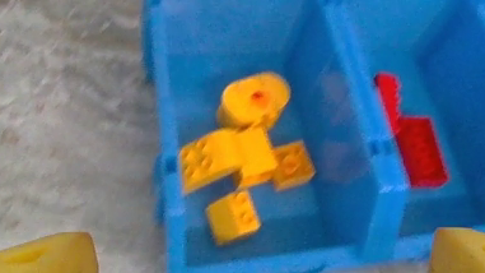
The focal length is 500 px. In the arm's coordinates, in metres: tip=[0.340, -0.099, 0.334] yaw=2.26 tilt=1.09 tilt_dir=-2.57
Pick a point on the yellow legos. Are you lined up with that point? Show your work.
Yellow legos: at (242, 152)
Spot straight below the gripper: below the image
Offset right in the image ≈ 0.044 m
Offset up in the image ≈ 0.161 m
Image right, in the arm's axes = (cos(yaw), sin(yaw)) = (cos(2.26), sin(2.26)) = (-0.636, 0.772)
Image up, in the arm's axes = (-sin(yaw), cos(yaw)) = (-0.772, -0.636)
Move = offset right × image right + offset up × image up = 0.044 × (-0.636, 0.772) + 0.161 × (-0.772, -0.636) = (-0.152, -0.068) m
Target = tip + move = (0.340, -0.099) + (-0.152, -0.068) = (0.188, -0.167) m
Distance to move = √((-0.152)² + (-0.068)²) = 0.167 m
Lined up (within 0.02 m)? 0.167 ≥ 0.02, so no
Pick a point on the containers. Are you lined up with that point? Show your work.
Containers: at (376, 184)
Spot straight below the gripper: below the image
Offset right in the image ≈ 0.124 m
Offset up in the image ≈ 0.110 m
Image right, in the arm's axes = (cos(yaw), sin(yaw)) = (cos(2.26), sin(2.26)) = (-0.636, 0.772)
Image up, in the arm's axes = (-sin(yaw), cos(yaw)) = (-0.772, -0.636)
Move = offset right × image right + offset up × image up = 0.124 × (-0.636, 0.772) + 0.110 × (-0.772, -0.636) = (-0.164, 0.026) m
Target = tip + move = (0.340, -0.099) + (-0.164, 0.026) = (0.176, -0.073) m
Distance to move = √((-0.164)² + 0.026²) = 0.166 m
Lined up (within 0.02 m)? 0.166 ≥ 0.02, so no
